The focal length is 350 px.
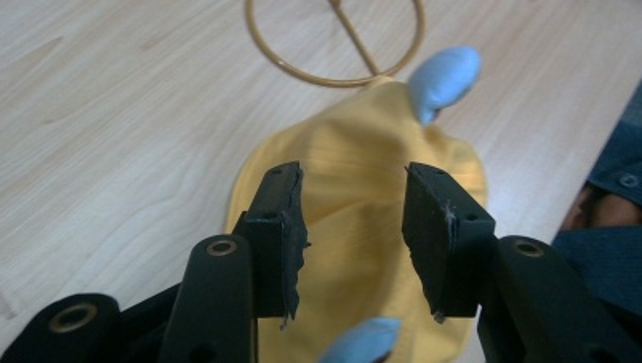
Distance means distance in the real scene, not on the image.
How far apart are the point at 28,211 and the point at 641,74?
1.737 ft

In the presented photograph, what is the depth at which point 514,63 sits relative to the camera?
317 mm

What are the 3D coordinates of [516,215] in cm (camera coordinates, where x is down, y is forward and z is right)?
(2.7, 27.6, 15.6)

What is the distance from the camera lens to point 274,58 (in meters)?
0.289

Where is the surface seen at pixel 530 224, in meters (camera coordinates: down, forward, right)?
(0.034, 0.275, 0.167)

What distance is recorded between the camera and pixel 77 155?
25.2cm

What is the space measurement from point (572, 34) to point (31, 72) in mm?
476

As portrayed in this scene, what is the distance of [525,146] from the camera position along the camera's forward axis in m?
0.294

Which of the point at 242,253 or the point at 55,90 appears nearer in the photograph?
the point at 242,253

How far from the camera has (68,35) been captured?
27.9 centimetres

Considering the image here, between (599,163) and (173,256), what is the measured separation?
39.2 cm

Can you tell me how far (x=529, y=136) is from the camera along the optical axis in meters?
0.297

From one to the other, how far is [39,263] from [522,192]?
35.9 cm

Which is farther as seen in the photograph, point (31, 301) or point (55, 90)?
point (55, 90)

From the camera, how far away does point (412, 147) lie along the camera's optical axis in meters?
0.140

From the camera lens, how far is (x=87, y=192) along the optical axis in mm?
246

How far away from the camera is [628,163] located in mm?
332

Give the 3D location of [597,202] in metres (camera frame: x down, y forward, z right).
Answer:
(0.019, 0.314, 0.253)

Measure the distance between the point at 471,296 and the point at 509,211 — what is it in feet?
0.756

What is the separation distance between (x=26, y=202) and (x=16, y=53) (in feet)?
0.404

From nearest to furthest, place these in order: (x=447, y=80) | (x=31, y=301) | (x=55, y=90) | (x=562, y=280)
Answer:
(x=562, y=280)
(x=447, y=80)
(x=31, y=301)
(x=55, y=90)

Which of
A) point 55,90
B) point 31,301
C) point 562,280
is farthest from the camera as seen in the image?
point 55,90
